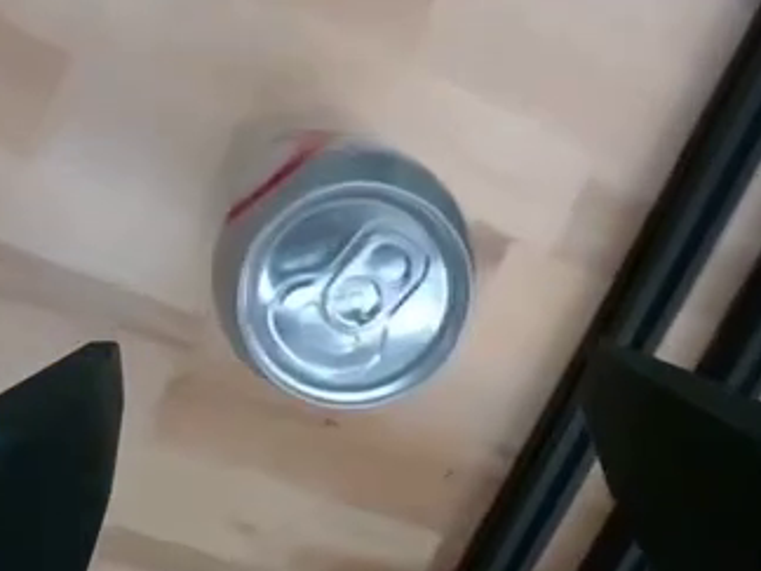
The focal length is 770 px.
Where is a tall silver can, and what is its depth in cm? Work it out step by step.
Location: (344, 247)
Edge pixels: (307, 397), (382, 148)
Size in pixels = sqrt((382 - 307)^2 + (397 - 148)^2) = 260 px
Real size ≈ 6.3 cm
Depth = focal length * real size / size in pixels = 770 * 6.3 / 260 = 18.7 cm
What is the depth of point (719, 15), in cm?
28.9
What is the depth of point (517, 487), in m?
0.329
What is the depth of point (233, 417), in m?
0.315
